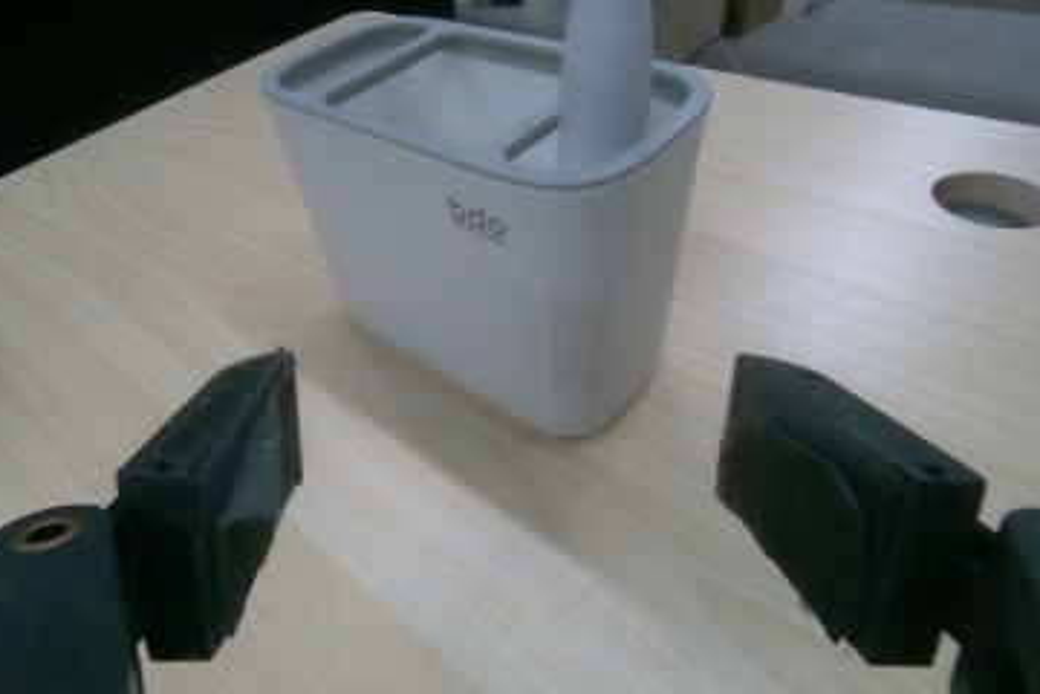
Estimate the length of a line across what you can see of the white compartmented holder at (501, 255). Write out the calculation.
Actual size ≈ 13.7 cm
Edge pixels: (301, 189), (676, 261)
Size in the image = √((676 - 301)² + (261 - 189)²) = 382 px
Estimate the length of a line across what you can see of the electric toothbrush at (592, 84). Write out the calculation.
Actual size ≈ 2.2 cm
Edge pixels: (561, 83), (647, 86)
Size in the image = √((647 - 561)² + (86 - 83)²) = 86 px
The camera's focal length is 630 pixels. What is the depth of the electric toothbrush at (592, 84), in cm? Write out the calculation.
Depth = focal length · actual size / size in the image = 630 · 2.2 / 86 = 16.1 cm
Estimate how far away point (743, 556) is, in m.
0.199
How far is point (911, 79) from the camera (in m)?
1.592
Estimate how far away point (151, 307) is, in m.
0.321
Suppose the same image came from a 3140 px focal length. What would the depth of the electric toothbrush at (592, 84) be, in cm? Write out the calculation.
Depth = focal length · actual size / size in the image = 3140 · 2.2 / 86 = 80.3 cm
